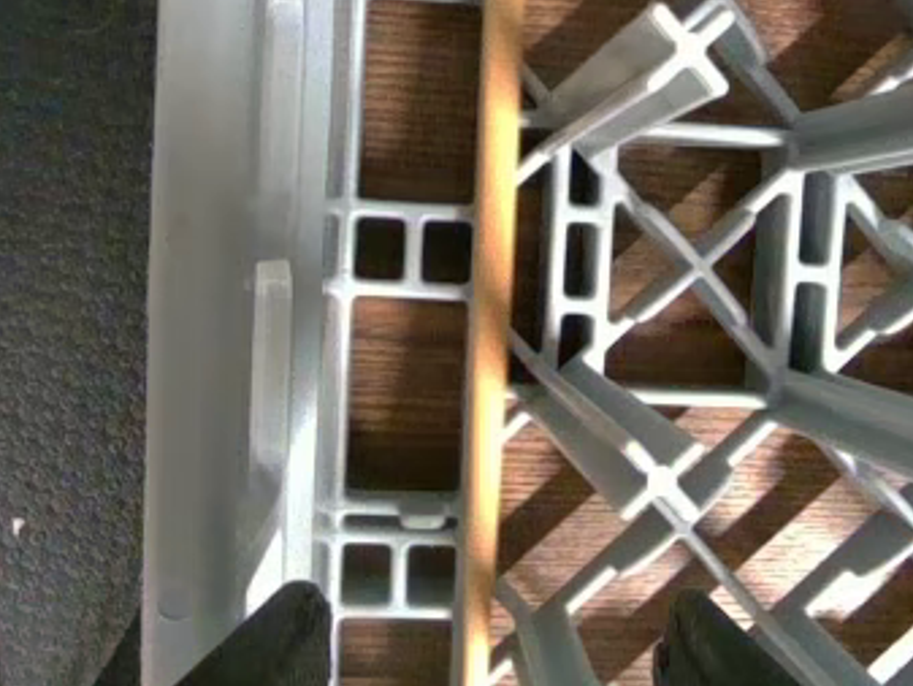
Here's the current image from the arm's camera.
Before approaching the dishwasher rack at 231,229, how far must I move horizontally and vertically to be lined up?
left: 29 mm, then up: 38 mm
How much more must the gripper move forward for its fingers to be level with the dishwasher rack at 231,229?
21 mm
